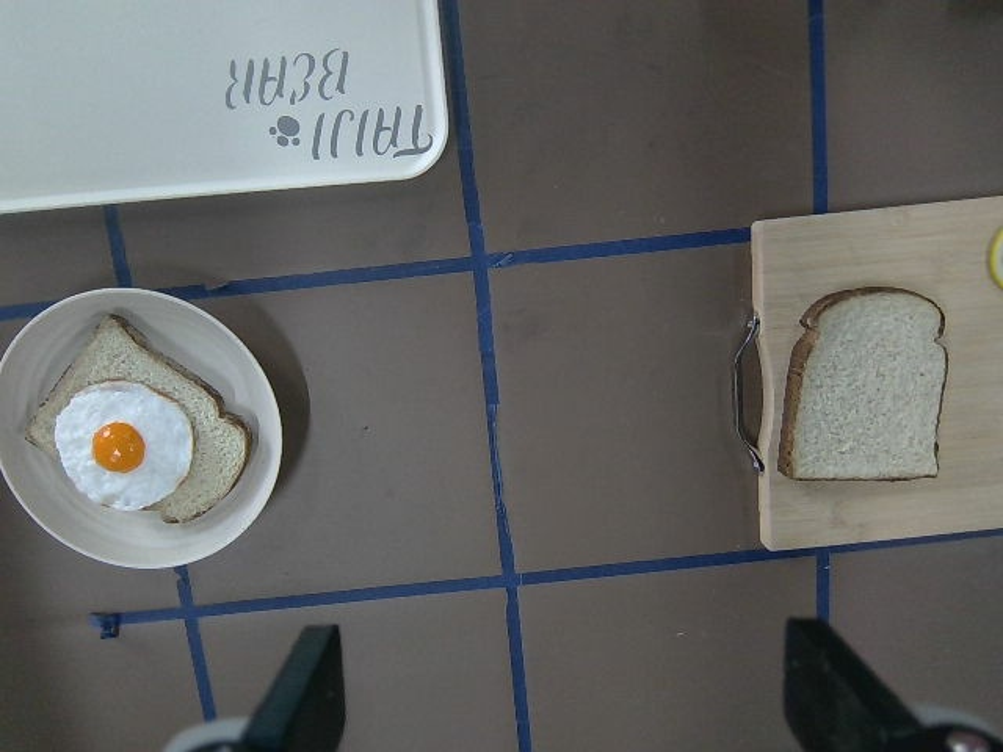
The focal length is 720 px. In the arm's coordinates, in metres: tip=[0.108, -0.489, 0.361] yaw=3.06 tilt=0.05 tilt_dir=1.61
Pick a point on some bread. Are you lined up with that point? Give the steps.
Bread: pixel (869, 359)
Going straight down, the gripper lands at: (520, 387)
Error right in the image ≈ 0.236 m
Error up in the image ≈ 0.018 m
Image right, in the arm's axes = (cos(yaw), sin(yaw)) = (cos(3.06), sin(3.06)) = (-0.997, 0.082)
Image up, in the arm's axes = (-sin(yaw), cos(yaw)) = (-0.082, -0.997)
Move = error right · image right + error up · image up = 0.236 · (-0.997, 0.082) + 0.018 · (-0.082, -0.997) = (-0.237, 0.001) m
Target = tip + move = (0.108, -0.489) + (-0.237, 0.001) = (-0.129, -0.488) m
Distance to move = √((-0.237)² + 0.001²) = 0.237 m
Lined up (within 0.02 m)? 0.237 ≥ 0.02, so no
